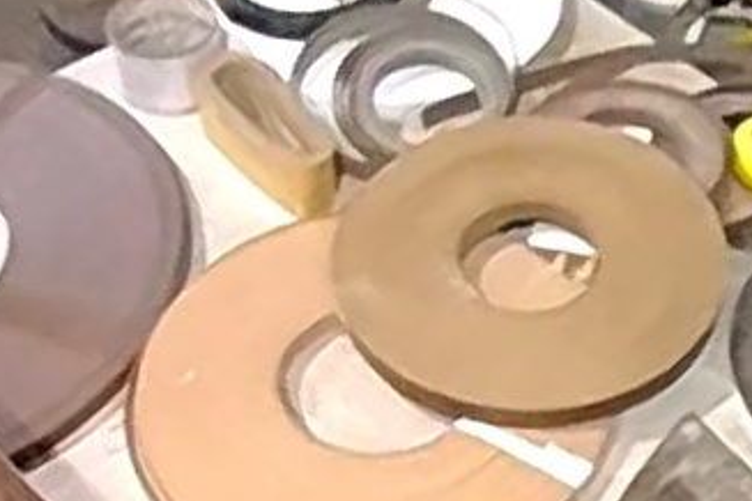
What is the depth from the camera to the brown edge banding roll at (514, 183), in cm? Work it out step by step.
Opposite edges: (330, 270), (729, 270)
True size across the view ≈ 26.6 cm
Size in the image = 729 - 330 = 399 px
Focal length ≈ 1590 px
Distance = focal length · true size / size in the image = 1590 · 26.6 / 399 = 106.0 cm
